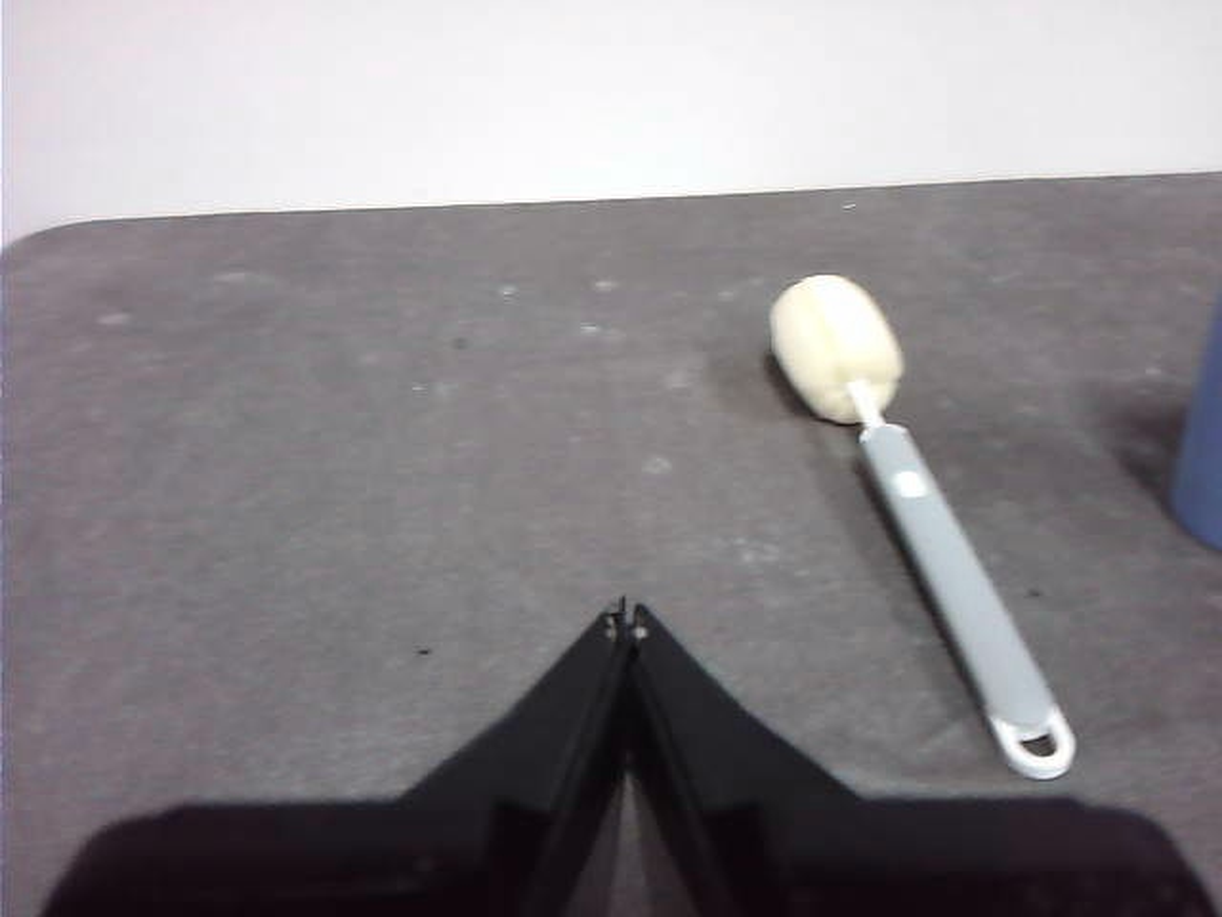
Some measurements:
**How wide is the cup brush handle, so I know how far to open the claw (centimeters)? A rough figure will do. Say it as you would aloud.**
two centimetres

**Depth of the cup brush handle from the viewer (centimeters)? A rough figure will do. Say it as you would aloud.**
twenty-six centimetres

